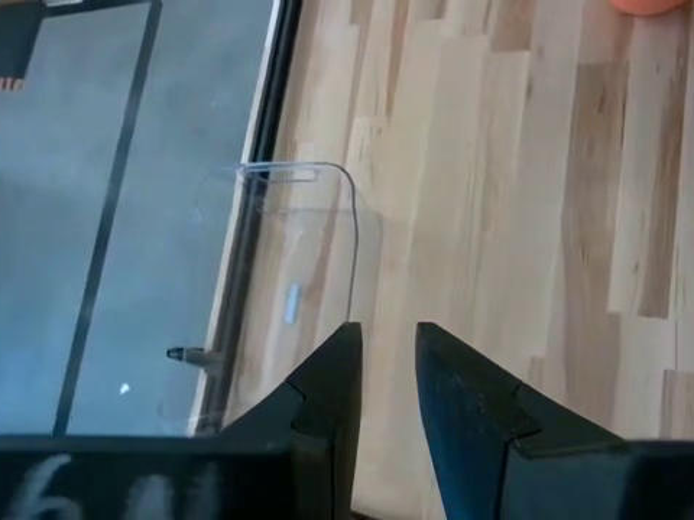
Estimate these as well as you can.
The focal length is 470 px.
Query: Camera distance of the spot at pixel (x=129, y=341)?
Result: Roughly 174 cm.
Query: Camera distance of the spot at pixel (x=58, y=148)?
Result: Roughly 214 cm.
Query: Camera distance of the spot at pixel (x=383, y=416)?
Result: Roughly 45 cm.
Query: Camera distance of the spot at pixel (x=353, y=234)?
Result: Roughly 50 cm.
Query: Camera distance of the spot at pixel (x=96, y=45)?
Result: Roughly 218 cm.
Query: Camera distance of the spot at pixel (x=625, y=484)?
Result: Roughly 4 cm.
